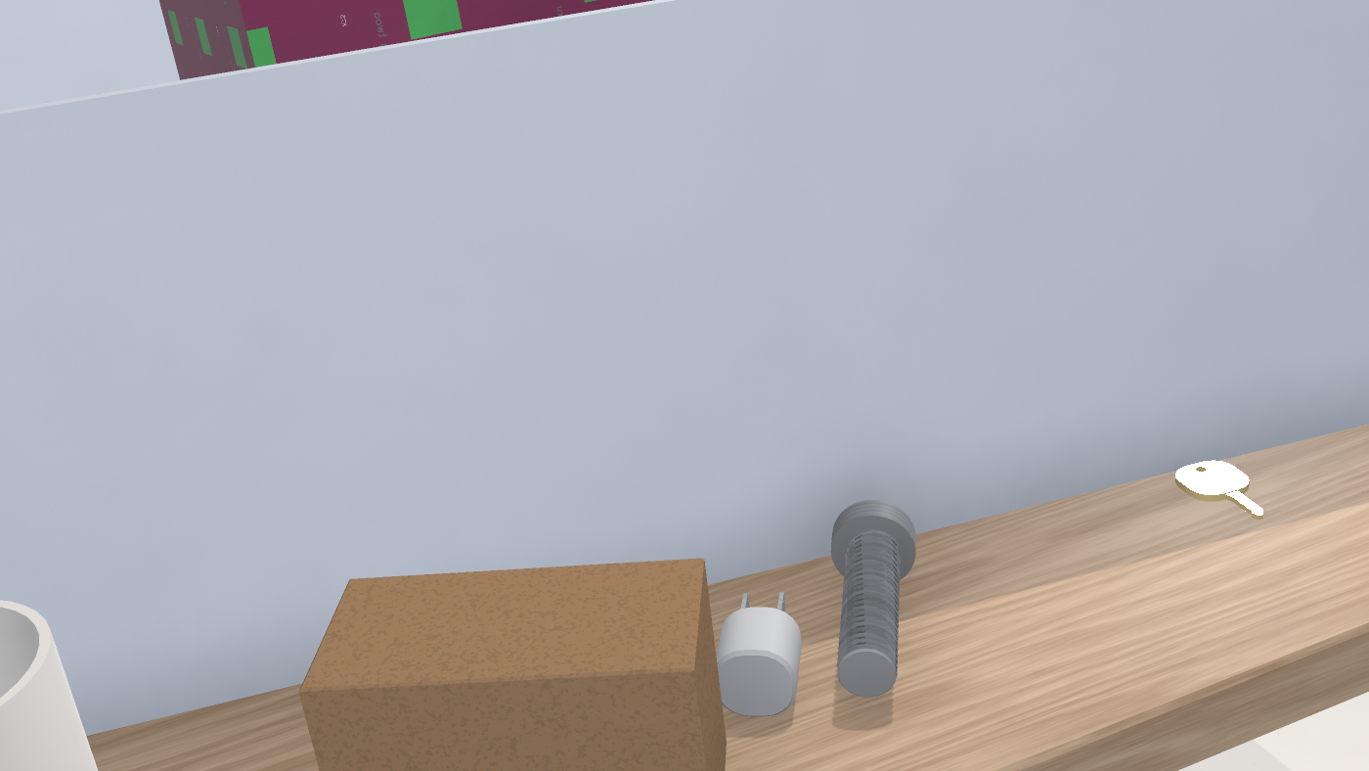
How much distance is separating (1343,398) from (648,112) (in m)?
0.32

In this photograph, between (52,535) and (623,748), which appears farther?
(52,535)

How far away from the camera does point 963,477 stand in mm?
615

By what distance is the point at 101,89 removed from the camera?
851 mm

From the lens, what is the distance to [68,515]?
0.53 metres

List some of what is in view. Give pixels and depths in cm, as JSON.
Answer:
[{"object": "key", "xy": [1217, 484], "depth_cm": 62.3}, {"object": "bolt", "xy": [870, 592], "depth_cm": 54.2}]

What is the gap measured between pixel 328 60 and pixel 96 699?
240 millimetres

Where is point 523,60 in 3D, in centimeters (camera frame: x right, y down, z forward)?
(-5.1, -10.3, 50.5)

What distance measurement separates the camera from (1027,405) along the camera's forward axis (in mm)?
609

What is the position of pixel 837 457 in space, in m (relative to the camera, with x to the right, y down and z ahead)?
(0.057, 0.027, 0.596)

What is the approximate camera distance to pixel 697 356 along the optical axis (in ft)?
1.85

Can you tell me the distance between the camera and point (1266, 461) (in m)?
0.64

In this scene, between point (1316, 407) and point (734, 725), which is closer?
point (734, 725)

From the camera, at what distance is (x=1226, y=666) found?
0.53 metres

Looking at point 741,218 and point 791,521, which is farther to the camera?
point 791,521

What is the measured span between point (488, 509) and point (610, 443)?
0.05 m

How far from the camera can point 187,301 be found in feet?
1.67

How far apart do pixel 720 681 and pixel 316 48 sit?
11.09 inches
